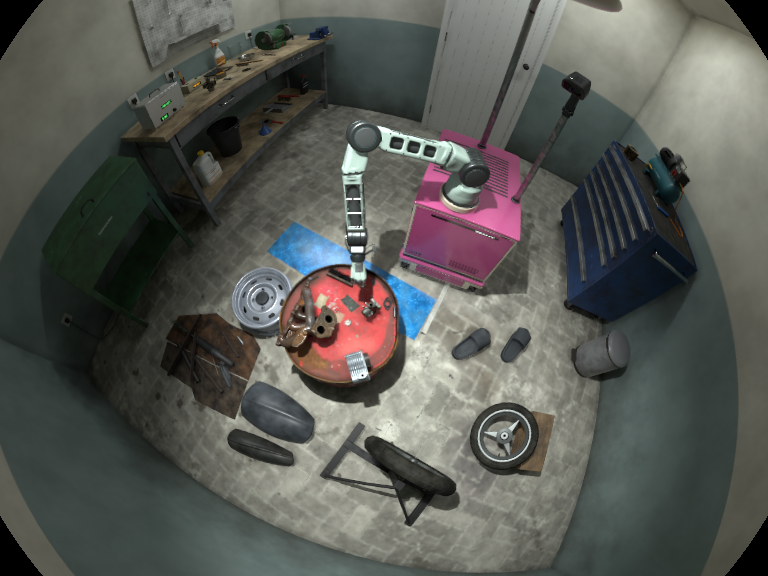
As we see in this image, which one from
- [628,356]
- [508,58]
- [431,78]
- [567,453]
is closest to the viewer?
[628,356]

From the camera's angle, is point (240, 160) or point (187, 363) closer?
point (187, 363)

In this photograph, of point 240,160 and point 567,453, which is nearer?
point 567,453

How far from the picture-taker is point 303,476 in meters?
1.13

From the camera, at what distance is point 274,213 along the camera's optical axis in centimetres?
183.2

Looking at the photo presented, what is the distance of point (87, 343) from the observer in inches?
43.84

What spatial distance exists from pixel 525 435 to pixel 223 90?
104.13 inches

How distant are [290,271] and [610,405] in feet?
7.72

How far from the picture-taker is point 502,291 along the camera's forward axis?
1699 millimetres

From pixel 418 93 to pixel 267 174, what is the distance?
66.60 inches

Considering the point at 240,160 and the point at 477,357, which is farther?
the point at 240,160

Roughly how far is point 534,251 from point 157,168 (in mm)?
3055

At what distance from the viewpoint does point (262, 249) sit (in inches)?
66.65

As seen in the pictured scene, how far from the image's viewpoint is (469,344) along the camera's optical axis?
1.50 metres

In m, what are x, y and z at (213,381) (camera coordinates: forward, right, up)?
(1.271, -0.982, -0.539)

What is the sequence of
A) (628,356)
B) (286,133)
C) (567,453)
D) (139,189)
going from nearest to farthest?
(139,189) → (628,356) → (567,453) → (286,133)

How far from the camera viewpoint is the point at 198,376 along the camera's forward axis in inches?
50.27

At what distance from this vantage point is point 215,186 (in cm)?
161.4

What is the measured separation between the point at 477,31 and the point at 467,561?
3.74 m

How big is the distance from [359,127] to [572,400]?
196.1 centimetres

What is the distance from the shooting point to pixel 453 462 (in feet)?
4.01

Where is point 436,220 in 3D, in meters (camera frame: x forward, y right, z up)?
(1.205, 0.243, 0.313)

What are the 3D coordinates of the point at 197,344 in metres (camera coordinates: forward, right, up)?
(1.337, -1.131, -0.343)
